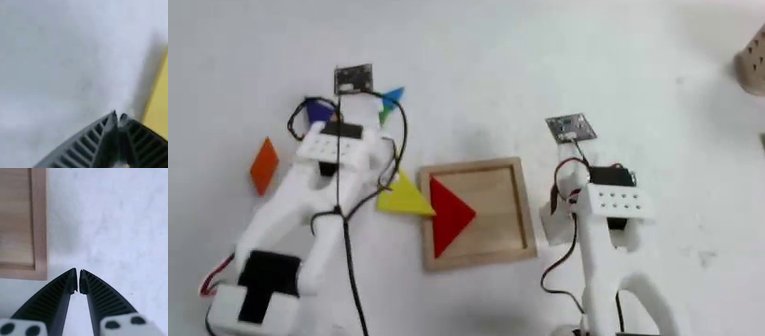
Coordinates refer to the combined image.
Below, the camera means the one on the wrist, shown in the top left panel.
Operator: Which lies at a shorter distance from the camera: the spot at [38, 148] or the spot at [100, 150]?
Robot: spot at [100, 150]
Operator: Depth reading at the spot at [98, 114], in centimetres?
Robot: 14.5
Operator: Work out how far the spot at [9, 38] is from the camera's viewpoint. Use centimetres.
Robot: 14.0
Operator: Give an estimate of the distance between the spot at [38, 148] and the spot at [98, 114]. Use centimetres.
Robot: 3.3
Operator: Say the depth of the spot at [6, 5]. Use centimetres.
Robot: 13.7
Operator: Estimate the distance between the camera and the spot at [89, 101]. Use centimetres.
Robot: 14.4
Operator: If I'm looking through this camera, how far away is the spot at [158, 146], in centimetres?
Robot: 10.4
